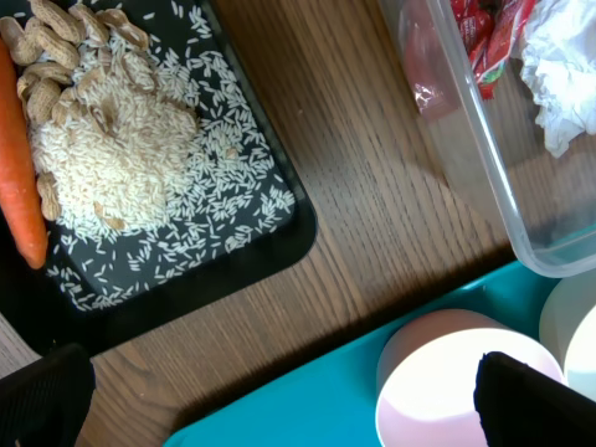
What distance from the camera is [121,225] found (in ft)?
0.81

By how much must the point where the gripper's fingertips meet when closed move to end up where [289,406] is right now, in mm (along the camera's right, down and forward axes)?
(-2, 105, 209)

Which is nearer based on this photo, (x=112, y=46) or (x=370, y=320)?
(x=112, y=46)

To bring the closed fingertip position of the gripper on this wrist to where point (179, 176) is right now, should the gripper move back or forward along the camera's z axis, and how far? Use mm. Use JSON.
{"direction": "forward", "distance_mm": 144}

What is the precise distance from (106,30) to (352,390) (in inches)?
11.20

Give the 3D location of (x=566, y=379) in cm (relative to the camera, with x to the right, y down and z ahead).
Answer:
(18.1, 10.5, 27.4)

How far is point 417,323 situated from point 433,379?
0.207 feet

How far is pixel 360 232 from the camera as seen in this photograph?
26.7cm

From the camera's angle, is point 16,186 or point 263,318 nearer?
point 16,186

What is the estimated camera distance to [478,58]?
216mm

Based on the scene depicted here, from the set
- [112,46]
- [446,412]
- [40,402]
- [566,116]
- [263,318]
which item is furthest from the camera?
[446,412]

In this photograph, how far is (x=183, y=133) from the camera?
23.0 centimetres

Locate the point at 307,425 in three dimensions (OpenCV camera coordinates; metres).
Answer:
(0.007, 0.156, 0.311)

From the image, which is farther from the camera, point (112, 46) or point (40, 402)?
point (112, 46)

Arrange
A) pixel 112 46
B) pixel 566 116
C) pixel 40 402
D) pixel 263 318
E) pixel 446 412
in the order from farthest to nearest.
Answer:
pixel 446 412 > pixel 263 318 > pixel 566 116 > pixel 112 46 > pixel 40 402

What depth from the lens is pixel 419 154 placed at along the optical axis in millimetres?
253

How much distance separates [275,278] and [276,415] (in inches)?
4.48

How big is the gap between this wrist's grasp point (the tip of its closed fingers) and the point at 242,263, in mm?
165

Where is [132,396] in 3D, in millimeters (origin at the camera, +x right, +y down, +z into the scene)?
(-125, 130, 298)

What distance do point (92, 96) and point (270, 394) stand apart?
0.761 ft

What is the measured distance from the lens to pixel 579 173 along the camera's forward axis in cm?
26.4

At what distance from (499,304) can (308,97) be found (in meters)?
0.19

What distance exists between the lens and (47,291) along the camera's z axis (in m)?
0.26

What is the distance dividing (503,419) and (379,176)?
184 mm

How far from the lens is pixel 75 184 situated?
231mm

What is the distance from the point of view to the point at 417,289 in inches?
11.16

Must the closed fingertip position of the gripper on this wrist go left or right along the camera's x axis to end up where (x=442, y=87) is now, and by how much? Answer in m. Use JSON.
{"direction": "right", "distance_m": 0.078}
